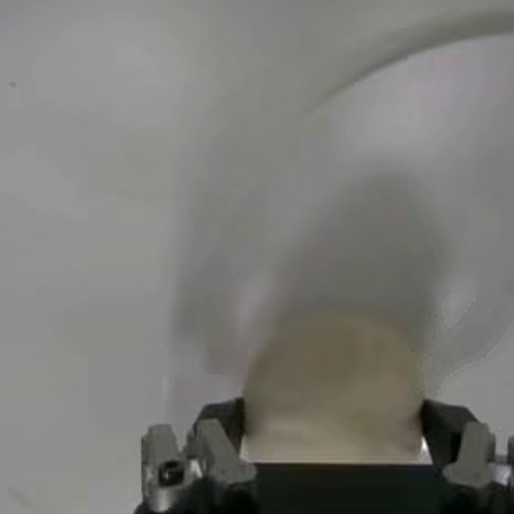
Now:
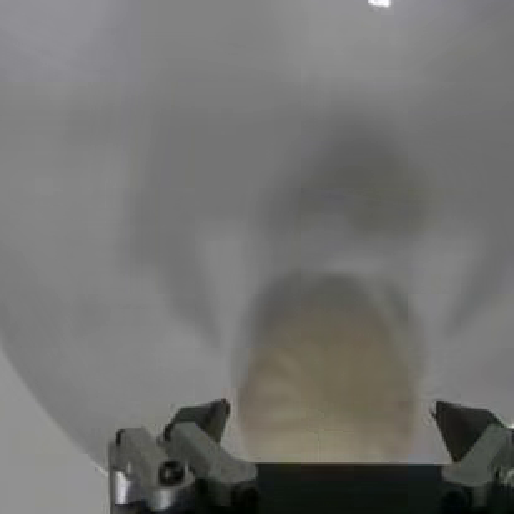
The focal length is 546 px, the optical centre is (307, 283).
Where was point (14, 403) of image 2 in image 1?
out of view
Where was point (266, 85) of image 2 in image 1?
[455, 299]
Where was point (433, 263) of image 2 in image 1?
out of view
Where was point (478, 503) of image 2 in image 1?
on the gripper
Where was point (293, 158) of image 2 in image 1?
[479, 371]
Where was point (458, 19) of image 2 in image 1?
out of view
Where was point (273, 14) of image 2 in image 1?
[465, 231]
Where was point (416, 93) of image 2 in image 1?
out of view
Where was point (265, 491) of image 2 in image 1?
on the gripper
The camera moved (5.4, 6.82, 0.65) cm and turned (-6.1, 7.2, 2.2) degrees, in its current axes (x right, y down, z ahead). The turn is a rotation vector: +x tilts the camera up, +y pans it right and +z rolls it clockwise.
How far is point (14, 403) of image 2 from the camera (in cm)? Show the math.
Same point in image 1: out of view, so can't triangulate
Depth by eye: about 25.3 cm
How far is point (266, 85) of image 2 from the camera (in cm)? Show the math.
Same point in image 1: (455, 299)
Lens distortion: small
Corrected for the turn = (455, 299) rotated by (6.1, -7.2, -2.2) degrees = (383, 237)
Disparity in y = 237 - 85 = 152 px
Pixels from centre = 237 - 283 = -46 px
Depth = (focal length * move down - pixels from centre * move ahead) / disparity = (546 * 6.82 - (-46) * 0.65) / 152 = (3723.72 - (-29.9)) / 152 = 3753.62 / 152 = 24.7 cm
